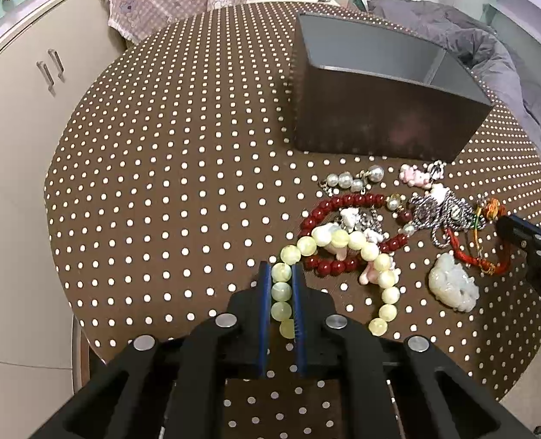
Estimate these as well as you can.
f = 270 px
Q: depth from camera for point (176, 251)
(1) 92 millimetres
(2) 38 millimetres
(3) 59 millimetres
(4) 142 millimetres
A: 4
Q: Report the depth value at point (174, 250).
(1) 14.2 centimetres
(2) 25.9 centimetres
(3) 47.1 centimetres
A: 1
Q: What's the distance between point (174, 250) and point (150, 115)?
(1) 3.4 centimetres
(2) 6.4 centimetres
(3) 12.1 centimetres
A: 3
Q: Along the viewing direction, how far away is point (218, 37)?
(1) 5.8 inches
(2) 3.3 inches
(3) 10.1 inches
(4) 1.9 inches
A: 3
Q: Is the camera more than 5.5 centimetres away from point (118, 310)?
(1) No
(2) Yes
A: 2
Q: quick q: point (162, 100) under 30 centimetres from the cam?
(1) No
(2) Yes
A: 2
